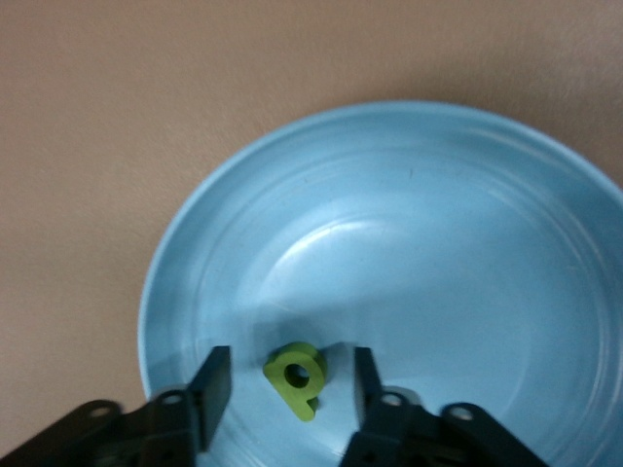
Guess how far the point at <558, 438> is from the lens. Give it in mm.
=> Approximately 154 millimetres.
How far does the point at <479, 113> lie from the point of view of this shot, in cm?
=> The depth is 11.6 centimetres.
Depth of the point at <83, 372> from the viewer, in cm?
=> Roughly 19.2 centimetres from the viewpoint.
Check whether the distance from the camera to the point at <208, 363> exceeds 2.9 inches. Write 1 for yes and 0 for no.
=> 1
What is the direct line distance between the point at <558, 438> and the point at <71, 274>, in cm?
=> approx 22.9 centimetres
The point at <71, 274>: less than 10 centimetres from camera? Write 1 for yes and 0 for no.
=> 0
